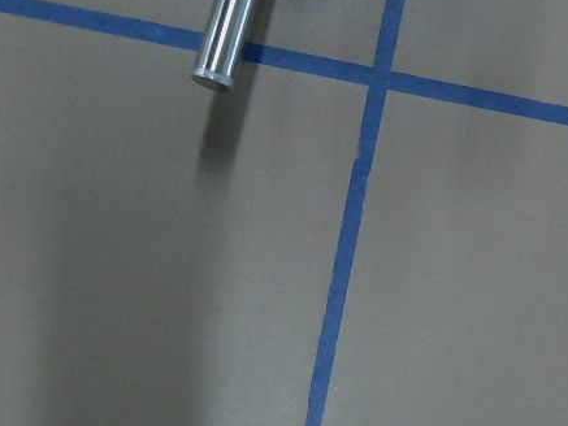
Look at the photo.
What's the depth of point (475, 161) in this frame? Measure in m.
The depth is 0.320m.
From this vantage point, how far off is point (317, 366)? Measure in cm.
It's roughly 32.5cm from the lens.
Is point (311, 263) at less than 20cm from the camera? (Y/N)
N
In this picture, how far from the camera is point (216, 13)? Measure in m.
Its depth is about 0.269m.
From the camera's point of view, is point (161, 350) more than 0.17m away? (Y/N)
Y
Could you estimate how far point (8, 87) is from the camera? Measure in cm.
Approximately 32.4cm.
